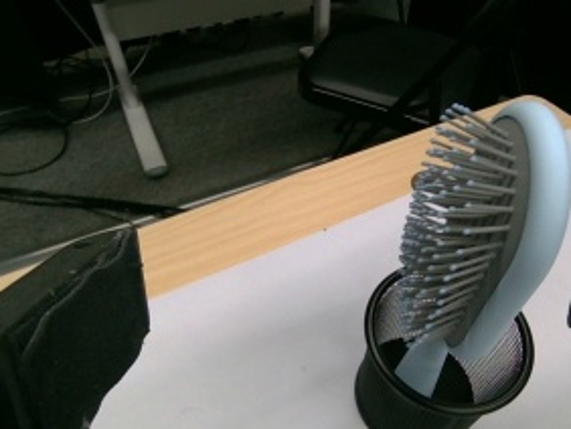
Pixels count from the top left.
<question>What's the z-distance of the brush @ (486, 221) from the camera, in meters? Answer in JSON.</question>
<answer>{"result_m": 0.145}</answer>
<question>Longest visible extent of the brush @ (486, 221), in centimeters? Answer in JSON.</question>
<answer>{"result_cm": 10.5}</answer>
